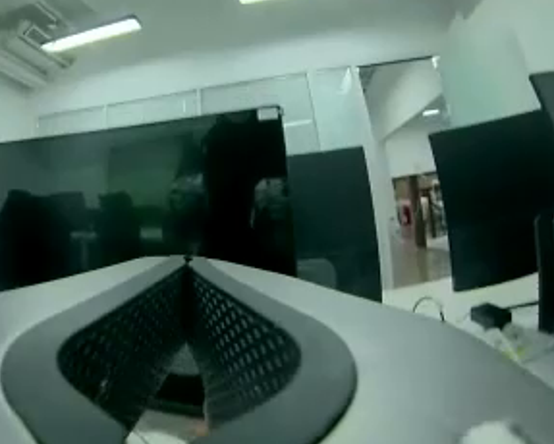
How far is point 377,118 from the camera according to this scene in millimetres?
2771

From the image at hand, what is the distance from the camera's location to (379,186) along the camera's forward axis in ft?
9.167

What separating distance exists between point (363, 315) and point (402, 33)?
132.18 inches

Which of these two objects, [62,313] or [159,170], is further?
[159,170]

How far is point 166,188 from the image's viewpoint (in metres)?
0.316

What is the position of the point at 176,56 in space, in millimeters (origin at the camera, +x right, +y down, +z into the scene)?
(-1010, -1701, 2583)

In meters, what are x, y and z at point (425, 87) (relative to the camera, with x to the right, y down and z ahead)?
(1.570, -1.225, 2.725)

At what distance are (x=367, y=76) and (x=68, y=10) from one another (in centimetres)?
351.9

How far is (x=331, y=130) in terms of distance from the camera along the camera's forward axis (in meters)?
2.702

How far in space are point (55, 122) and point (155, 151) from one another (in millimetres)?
3562

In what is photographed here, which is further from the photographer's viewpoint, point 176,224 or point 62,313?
point 176,224

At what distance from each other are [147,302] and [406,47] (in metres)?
3.316

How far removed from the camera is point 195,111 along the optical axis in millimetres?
2651

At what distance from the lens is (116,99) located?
263.9 centimetres

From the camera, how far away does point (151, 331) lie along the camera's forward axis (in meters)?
0.096

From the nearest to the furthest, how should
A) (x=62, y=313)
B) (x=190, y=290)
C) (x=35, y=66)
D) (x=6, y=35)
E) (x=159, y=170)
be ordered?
(x=62, y=313) → (x=190, y=290) → (x=159, y=170) → (x=6, y=35) → (x=35, y=66)

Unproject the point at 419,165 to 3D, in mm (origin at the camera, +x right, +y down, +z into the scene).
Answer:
(1482, -504, 2993)

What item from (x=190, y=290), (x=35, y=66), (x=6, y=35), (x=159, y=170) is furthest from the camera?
(x=35, y=66)

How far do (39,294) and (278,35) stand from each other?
311.6 cm

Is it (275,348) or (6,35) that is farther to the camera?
(6,35)

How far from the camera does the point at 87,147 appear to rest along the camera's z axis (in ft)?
1.033

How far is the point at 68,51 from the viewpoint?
2.498m

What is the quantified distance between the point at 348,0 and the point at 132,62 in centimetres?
250.2
